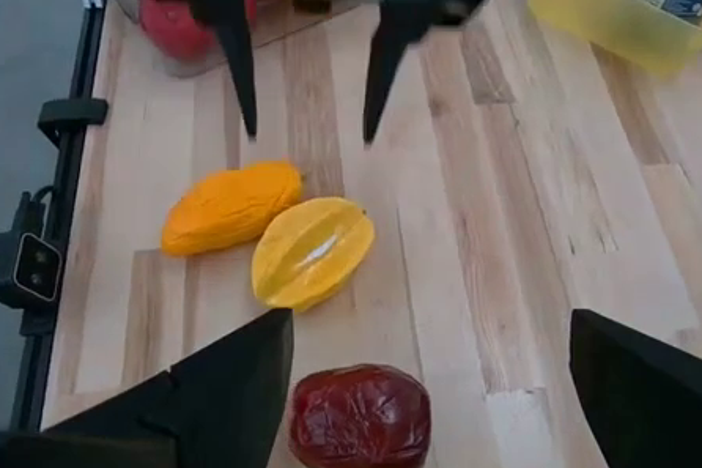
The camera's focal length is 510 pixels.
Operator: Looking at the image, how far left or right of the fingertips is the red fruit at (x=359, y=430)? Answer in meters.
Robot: left by 0.025m
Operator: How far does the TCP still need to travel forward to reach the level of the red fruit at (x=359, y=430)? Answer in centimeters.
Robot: around 14.3cm
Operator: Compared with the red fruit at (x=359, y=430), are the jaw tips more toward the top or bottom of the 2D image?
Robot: top
